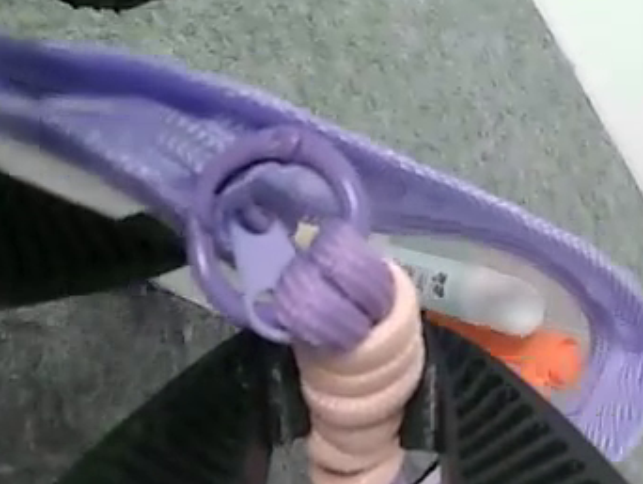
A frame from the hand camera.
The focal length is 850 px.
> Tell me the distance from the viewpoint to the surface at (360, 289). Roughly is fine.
96 millimetres
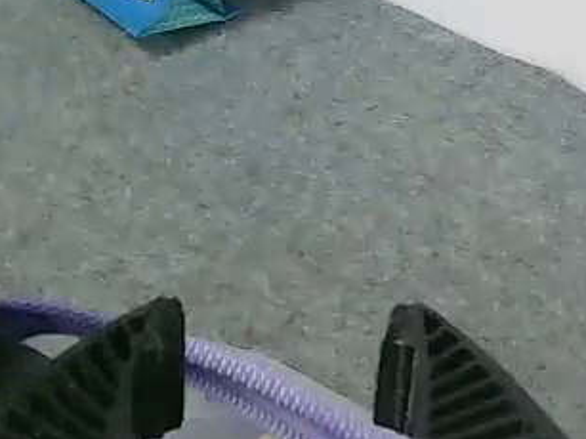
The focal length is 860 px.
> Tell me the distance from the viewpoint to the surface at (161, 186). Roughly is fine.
465 millimetres
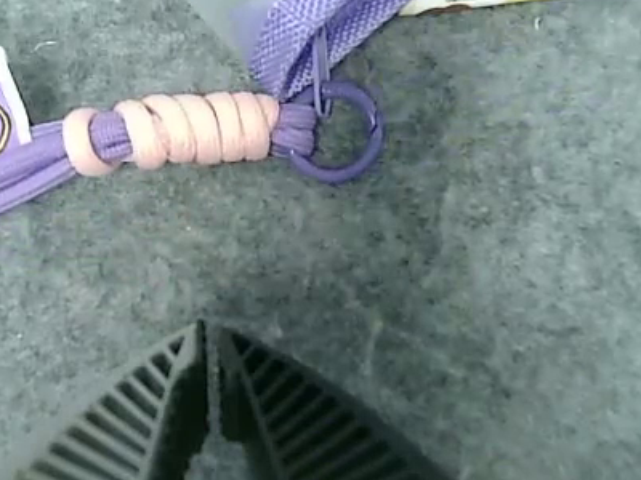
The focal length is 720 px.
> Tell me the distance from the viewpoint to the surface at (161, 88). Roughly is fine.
170 millimetres
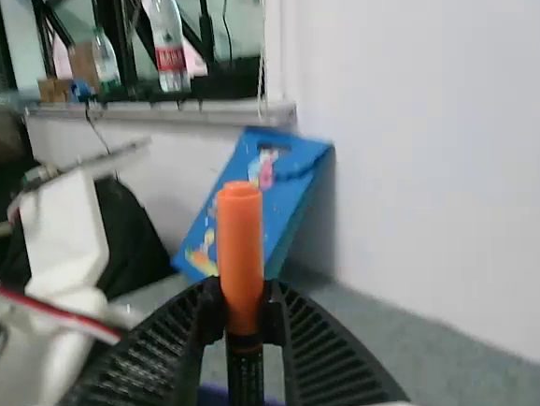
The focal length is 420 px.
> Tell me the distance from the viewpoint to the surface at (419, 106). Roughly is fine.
474 millimetres
